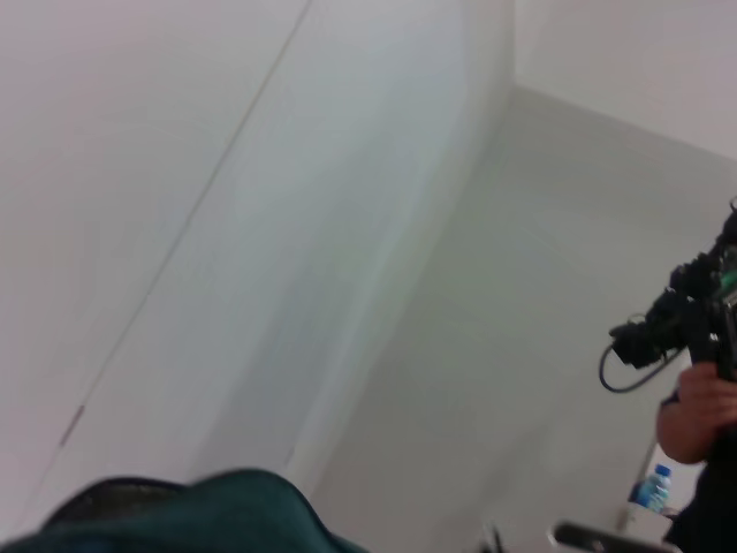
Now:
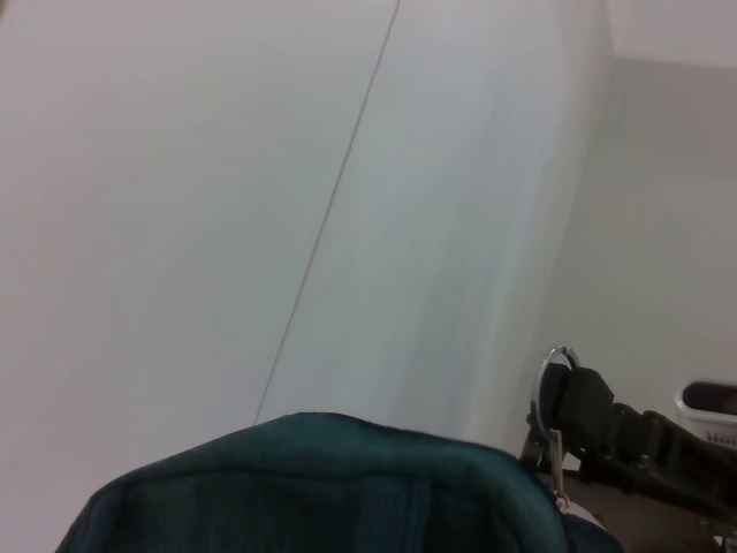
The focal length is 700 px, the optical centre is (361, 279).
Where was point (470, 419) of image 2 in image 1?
[313, 398]
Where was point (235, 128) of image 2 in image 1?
[115, 97]
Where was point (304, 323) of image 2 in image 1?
[159, 290]
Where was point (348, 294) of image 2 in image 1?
[208, 268]
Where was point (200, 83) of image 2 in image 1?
[86, 50]
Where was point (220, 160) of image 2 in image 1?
[95, 125]
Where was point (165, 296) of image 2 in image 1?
[17, 249]
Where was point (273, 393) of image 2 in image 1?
[116, 353]
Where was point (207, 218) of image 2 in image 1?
[73, 179]
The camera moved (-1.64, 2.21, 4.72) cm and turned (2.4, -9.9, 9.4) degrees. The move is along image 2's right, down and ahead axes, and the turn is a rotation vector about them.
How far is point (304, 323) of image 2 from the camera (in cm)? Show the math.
In image 1: (159, 290)
Lens distortion: small
Corrected for the turn = (159, 290) rotated by (-2.4, 9.9, -9.4) degrees = (291, 341)
Shift in y = 341 - 323 = 18 px
Pixels from centre = 341 - 279 = 62 px
Depth = (focal length · move down - pixels from centre · move ahead) / shift = (700 · 2.21 - 62 · 4.72) / 18 = (1547 - 292.64) / 18 = 1254.36 / 18 = 69.7 cm
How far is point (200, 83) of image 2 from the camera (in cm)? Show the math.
In image 1: (86, 50)
Lens distortion: small
Corrected for the turn = (86, 50) rotated by (-2.4, 9.9, -9.4) degrees = (191, 128)
Shift in y = 128 - 83 = 45 px
Pixels from centre = 128 - 279 = -151 px
Depth = (focal length · move down - pixels from centre · move ahead) / shift = (700 · 2.21 - (-151) · 4.72) / 45 = (1547 - (-712.72)) / 45 = 2259.72 / 45 = 50.2 cm
